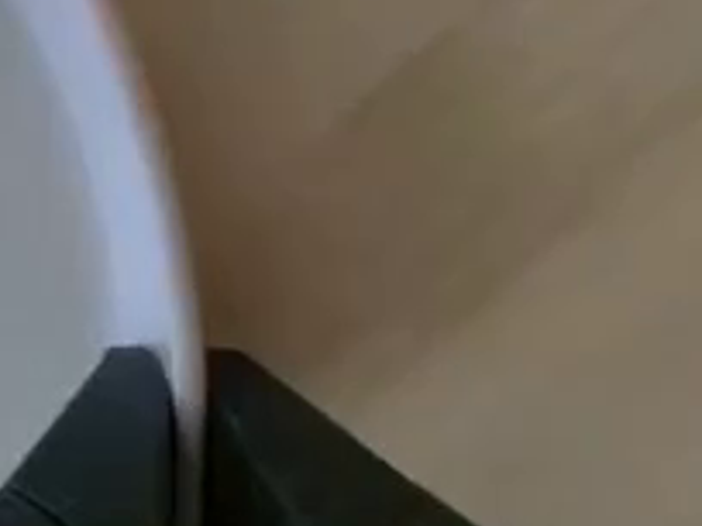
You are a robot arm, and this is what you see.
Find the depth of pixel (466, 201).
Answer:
4.6 inches
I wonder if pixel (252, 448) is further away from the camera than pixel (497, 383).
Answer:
No
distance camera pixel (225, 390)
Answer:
3.7 inches
